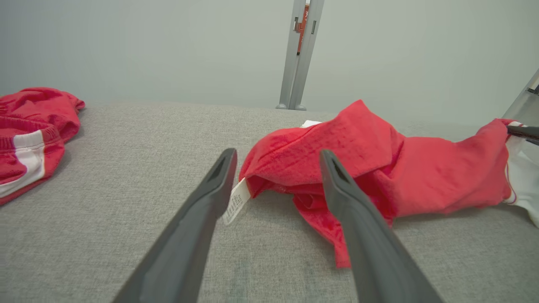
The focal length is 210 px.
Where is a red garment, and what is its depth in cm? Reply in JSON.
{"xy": [420, 175], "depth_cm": 18.2}
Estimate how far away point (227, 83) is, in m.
0.650
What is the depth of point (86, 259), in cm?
14.2
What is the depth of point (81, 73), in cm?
58.1
